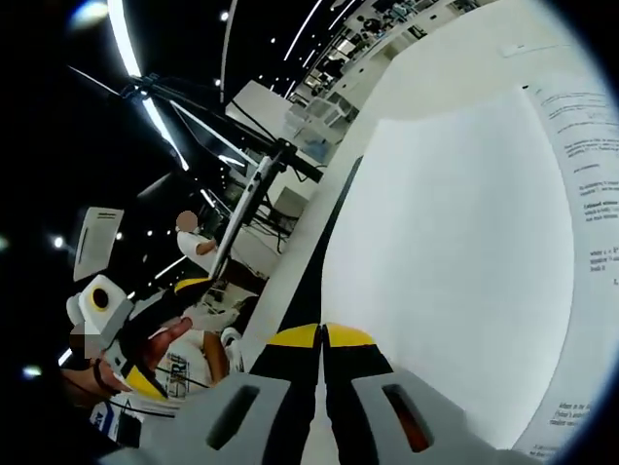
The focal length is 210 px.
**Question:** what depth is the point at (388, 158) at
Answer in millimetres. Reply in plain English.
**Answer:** The estimated depth of the point at (388, 158) from the camera is 247 mm.

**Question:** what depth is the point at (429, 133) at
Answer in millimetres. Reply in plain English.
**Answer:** The estimated depth of the point at (429, 133) from the camera is 189 mm.

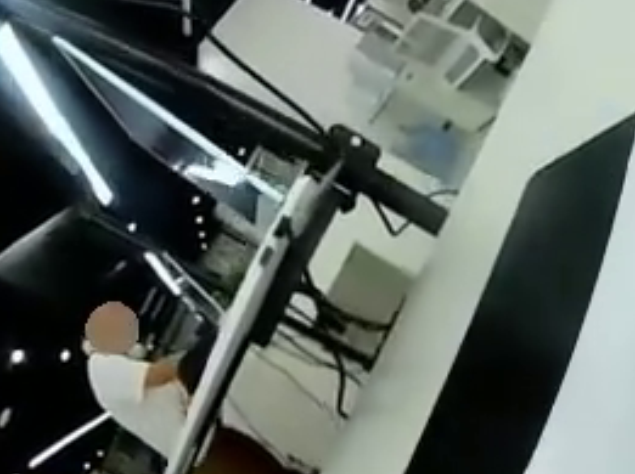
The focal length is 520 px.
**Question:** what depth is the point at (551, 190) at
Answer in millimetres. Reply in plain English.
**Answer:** The estimated depth of the point at (551, 190) from the camera is 300 mm.

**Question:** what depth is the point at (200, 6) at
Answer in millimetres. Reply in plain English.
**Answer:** The estimated depth of the point at (200, 6) from the camera is 4346 mm.

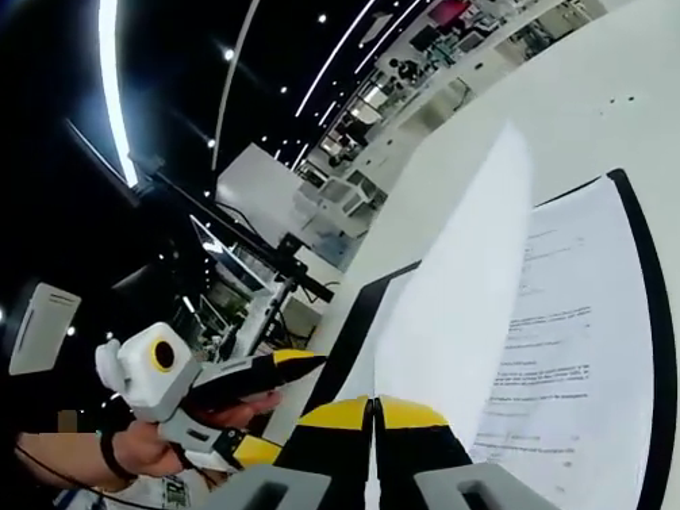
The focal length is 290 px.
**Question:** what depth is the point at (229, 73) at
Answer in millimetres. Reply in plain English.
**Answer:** The estimated depth of the point at (229, 73) from the camera is 2666 mm.

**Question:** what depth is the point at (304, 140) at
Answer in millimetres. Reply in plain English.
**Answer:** The estimated depth of the point at (304, 140) from the camera is 5542 mm.

